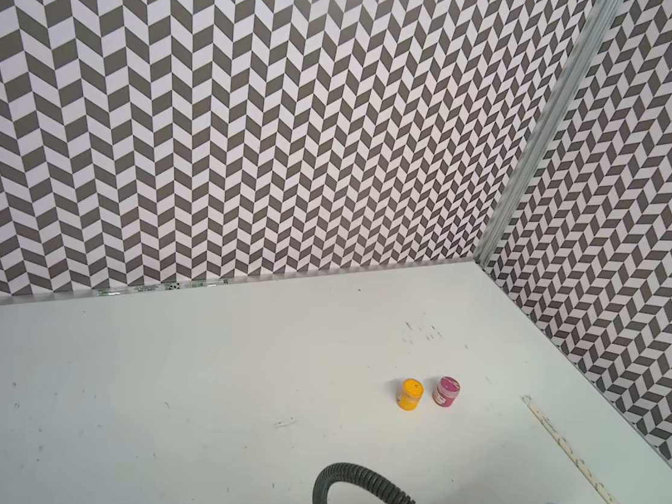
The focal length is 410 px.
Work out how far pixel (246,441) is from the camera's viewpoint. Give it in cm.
51.3 cm
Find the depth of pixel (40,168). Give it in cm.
54.9 cm
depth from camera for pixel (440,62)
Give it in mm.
697 mm
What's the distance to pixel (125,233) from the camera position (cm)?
64.4 cm
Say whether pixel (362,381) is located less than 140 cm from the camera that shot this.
yes
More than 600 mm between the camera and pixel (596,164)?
yes
